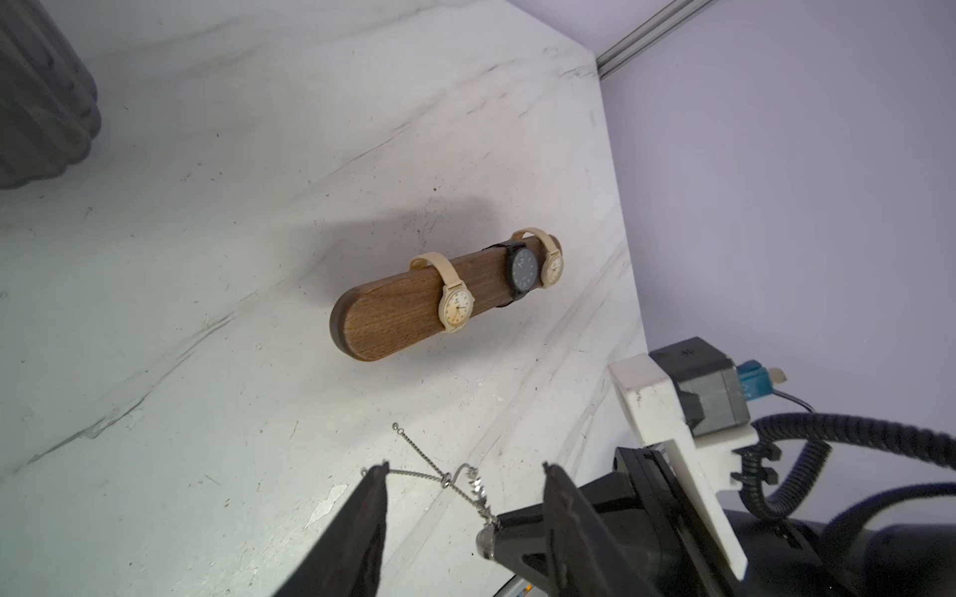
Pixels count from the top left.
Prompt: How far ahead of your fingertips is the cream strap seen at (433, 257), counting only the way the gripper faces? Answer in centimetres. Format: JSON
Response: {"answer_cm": 19.2}

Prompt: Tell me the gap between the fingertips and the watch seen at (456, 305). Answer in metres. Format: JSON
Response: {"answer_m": 0.177}

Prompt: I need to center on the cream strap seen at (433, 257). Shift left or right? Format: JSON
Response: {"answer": "left"}

